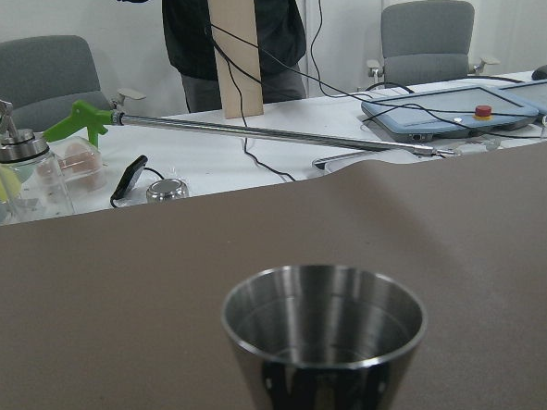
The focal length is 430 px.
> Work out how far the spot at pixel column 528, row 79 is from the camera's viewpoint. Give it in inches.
45.6 in
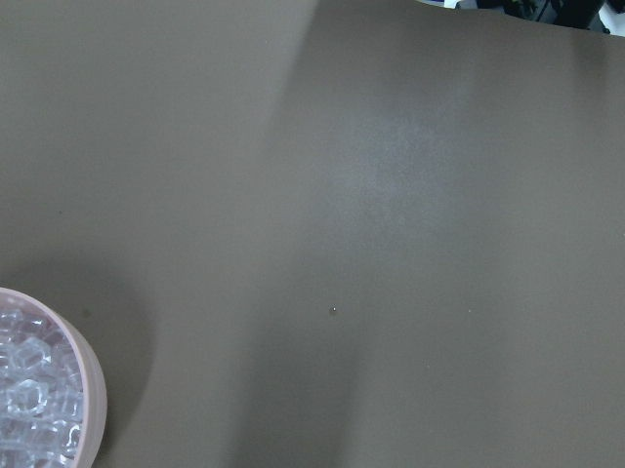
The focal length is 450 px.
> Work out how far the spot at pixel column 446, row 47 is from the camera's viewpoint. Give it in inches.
19.8 in
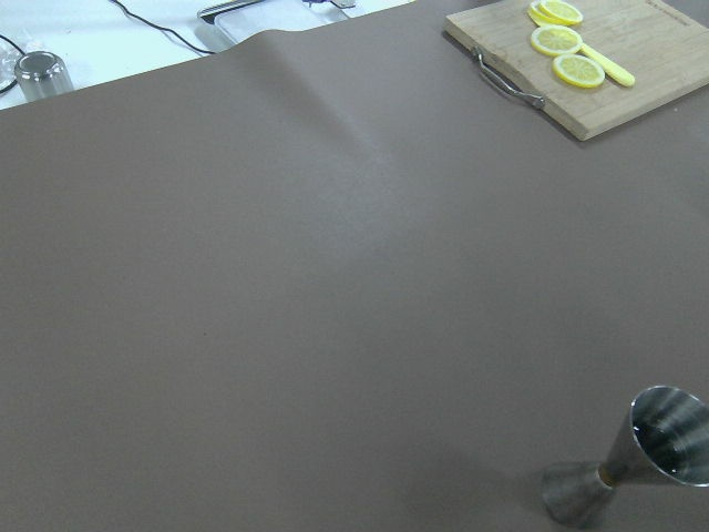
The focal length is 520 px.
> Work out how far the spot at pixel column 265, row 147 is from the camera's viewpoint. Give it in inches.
19.3 in
